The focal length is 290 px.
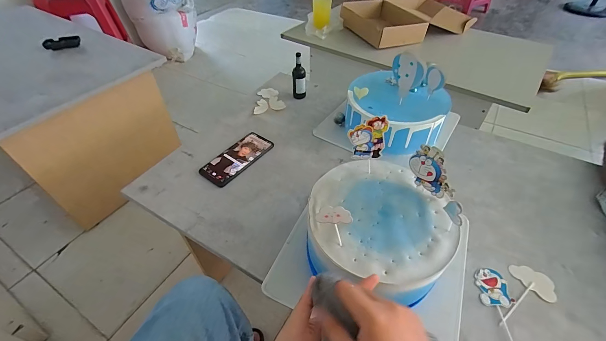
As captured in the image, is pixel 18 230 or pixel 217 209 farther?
pixel 18 230

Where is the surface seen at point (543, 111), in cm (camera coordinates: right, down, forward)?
(118.2, -28.9, 141.3)

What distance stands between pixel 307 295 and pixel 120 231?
3.361ft

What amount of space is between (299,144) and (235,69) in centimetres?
154.9

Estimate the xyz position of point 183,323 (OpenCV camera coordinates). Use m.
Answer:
(-0.155, 0.198, 0.371)

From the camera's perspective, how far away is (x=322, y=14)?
1110 mm

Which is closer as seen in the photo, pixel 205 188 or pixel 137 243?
pixel 205 188

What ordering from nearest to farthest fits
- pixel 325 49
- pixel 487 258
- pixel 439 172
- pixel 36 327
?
pixel 439 172
pixel 487 258
pixel 36 327
pixel 325 49

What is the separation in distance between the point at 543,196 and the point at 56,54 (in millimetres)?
1486

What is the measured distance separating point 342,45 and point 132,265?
108.2 centimetres

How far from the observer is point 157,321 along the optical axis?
1.235ft

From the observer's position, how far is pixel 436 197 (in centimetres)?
40.1

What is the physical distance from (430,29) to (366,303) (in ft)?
3.745

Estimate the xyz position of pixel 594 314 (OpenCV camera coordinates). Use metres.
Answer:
(0.398, 0.196, 0.391)

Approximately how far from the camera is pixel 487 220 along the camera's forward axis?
50.2 cm

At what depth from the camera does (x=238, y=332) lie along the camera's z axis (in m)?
0.417

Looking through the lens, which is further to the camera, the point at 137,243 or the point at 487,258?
the point at 137,243

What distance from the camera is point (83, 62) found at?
39.28 inches

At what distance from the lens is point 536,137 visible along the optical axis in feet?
4.285

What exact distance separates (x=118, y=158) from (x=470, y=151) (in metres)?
1.110

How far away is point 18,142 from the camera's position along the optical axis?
76.3 cm

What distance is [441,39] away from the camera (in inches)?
44.40

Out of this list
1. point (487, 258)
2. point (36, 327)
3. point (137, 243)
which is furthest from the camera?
point (137, 243)
